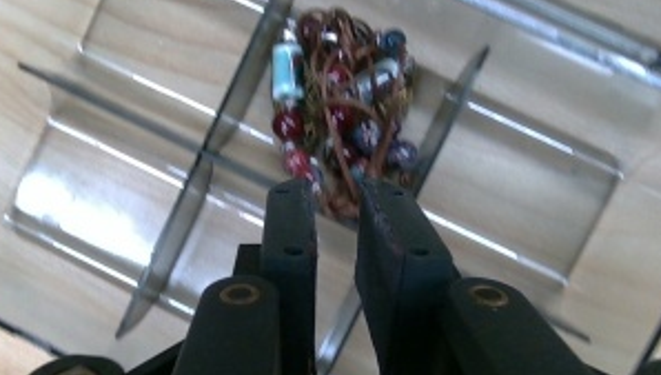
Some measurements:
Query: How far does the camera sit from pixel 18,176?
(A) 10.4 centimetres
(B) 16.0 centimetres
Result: (B) 16.0 centimetres
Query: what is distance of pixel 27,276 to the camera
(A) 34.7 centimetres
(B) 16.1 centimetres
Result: (B) 16.1 centimetres
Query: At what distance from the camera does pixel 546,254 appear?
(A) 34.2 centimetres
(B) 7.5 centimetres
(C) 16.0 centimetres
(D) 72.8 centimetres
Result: (C) 16.0 centimetres
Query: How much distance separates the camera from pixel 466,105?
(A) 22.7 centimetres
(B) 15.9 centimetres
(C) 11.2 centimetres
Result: (B) 15.9 centimetres
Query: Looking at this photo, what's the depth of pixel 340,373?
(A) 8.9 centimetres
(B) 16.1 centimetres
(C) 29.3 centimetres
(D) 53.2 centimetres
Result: (B) 16.1 centimetres
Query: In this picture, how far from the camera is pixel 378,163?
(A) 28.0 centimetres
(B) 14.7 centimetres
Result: (B) 14.7 centimetres
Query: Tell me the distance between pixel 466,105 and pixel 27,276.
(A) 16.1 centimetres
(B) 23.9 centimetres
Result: (A) 16.1 centimetres
